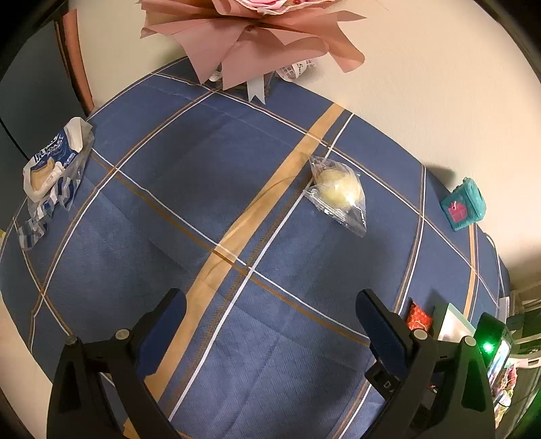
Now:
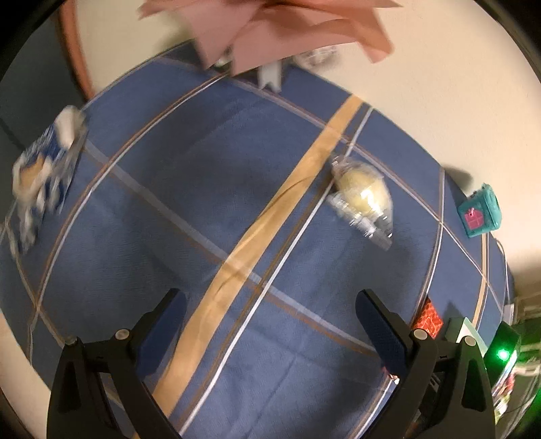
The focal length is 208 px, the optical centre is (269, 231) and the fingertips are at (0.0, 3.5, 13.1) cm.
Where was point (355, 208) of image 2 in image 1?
[330, 201]
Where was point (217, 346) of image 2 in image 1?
[206, 325]
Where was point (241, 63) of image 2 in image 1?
[229, 80]
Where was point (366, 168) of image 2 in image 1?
[338, 166]
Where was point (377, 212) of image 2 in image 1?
[349, 202]
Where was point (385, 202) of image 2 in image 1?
[358, 194]
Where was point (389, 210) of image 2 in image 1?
[361, 201]
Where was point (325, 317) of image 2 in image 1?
[305, 299]
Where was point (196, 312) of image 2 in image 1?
[189, 292]
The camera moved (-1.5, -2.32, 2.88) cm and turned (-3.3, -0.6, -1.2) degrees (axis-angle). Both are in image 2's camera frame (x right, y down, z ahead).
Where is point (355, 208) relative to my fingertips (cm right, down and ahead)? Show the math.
Match in image 1: (330, 201)
Lens distortion: too large to triangulate
Estimated depth ~ 20.2 cm
Right of the camera ~ 8.8 cm
Down from the camera ~ -2.4 cm
From the fingertips = (right, down, depth) - fingertips = (8.8, -2.4, 20.2) - (0.0, 3.5, 13.1) = (8.8, -5.9, 7.1) cm
Is that point where the fingertips would close? no
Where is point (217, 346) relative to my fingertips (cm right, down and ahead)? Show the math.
Match in image 1: (206, 325)
Lens distortion: too large to triangulate
Estimated depth ~ 16.3 cm
Right of the camera ~ -4.7 cm
Down from the camera ~ 10.4 cm
From the fingertips = (right, down, depth) - fingertips = (-4.7, 10.4, 16.3) - (0.0, 3.5, 13.1) = (-4.7, 6.9, 3.2) cm
Is that point where the fingertips would close? no
